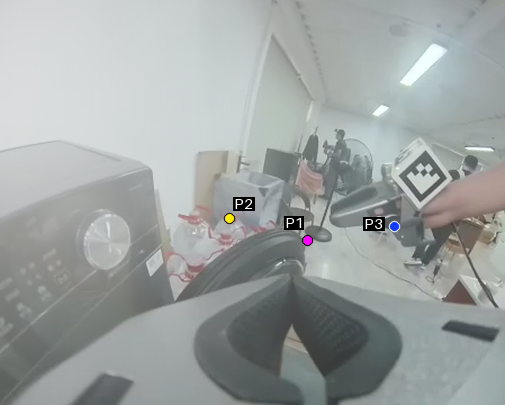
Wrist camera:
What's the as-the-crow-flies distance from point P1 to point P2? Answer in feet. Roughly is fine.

5

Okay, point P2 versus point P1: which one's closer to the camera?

point P2

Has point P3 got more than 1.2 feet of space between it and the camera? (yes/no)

no

